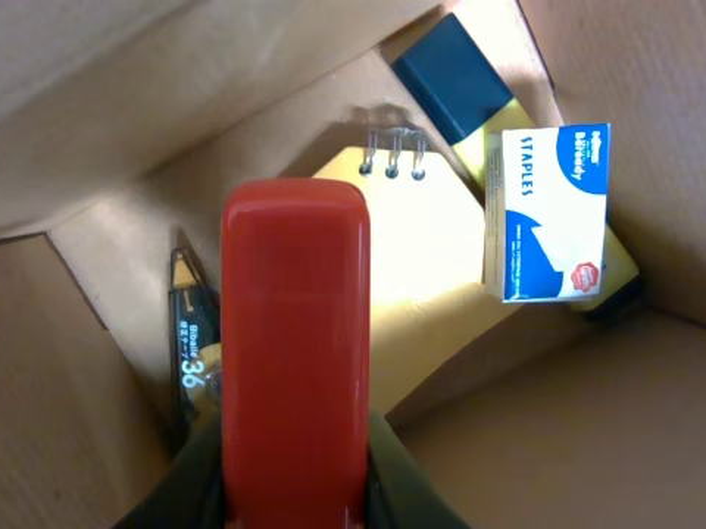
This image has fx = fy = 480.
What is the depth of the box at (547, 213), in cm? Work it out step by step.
Physical size ~ 5.1 cm
Opposite edges: (547, 128), (547, 300)
Size in the image = 300 - 128 = 172 px
Distance from the camera = focal length * physical size / size in the image = 480 * 5.1 / 172 = 14.2 cm
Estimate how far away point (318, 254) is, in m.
0.061
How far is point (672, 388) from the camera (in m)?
0.134
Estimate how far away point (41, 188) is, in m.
0.117
